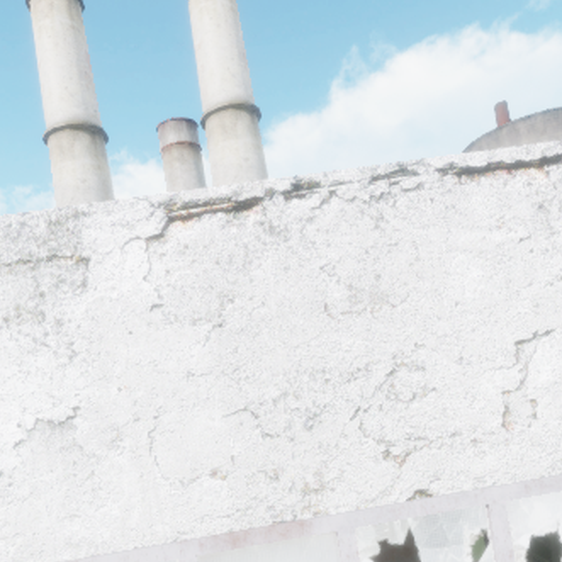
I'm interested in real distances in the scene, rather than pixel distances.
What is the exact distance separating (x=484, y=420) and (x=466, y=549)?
25.4ft

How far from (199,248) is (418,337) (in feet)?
6.40

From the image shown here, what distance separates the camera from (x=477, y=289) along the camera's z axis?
15.3 feet

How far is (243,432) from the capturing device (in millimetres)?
4269

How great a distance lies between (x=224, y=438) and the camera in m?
4.24

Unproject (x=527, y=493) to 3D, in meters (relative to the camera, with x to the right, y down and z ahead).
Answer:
(2.08, 1.80, 4.40)

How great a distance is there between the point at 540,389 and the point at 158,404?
3.19 m

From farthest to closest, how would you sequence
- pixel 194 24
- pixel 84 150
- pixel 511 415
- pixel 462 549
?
1. pixel 194 24
2. pixel 84 150
3. pixel 462 549
4. pixel 511 415

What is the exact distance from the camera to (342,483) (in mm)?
4253

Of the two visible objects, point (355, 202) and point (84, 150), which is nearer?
point (355, 202)

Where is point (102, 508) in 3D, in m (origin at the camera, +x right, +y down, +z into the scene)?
(-1.43, 1.82, 4.06)

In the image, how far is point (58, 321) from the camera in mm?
4315

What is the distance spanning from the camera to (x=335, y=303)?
4537mm

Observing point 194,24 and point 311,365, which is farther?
point 194,24

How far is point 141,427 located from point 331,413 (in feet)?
5.08

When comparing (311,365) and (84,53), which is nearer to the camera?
(311,365)

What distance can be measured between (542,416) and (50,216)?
14.4 ft

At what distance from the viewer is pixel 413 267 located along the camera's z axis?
465 centimetres

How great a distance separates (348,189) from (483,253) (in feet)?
4.12

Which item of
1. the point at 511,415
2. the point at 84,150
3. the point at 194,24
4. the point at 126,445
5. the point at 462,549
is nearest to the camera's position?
the point at 126,445

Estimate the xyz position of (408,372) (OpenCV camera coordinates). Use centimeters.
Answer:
(106, 78, 448)

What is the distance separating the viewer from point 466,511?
16.8 m

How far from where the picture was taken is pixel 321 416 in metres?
4.34
